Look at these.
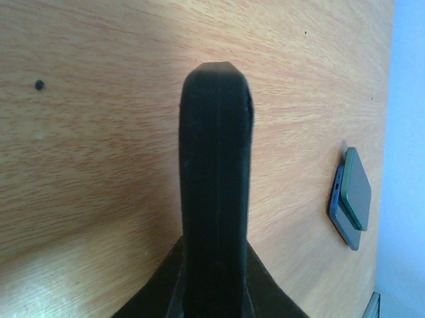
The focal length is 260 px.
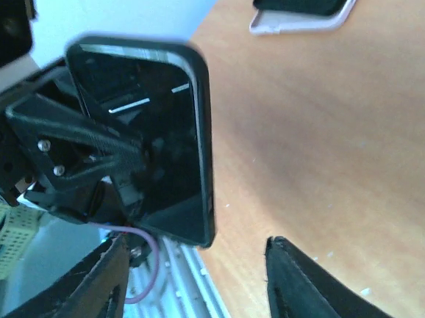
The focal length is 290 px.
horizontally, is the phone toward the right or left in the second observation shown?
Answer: right
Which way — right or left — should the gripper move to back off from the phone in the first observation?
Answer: left
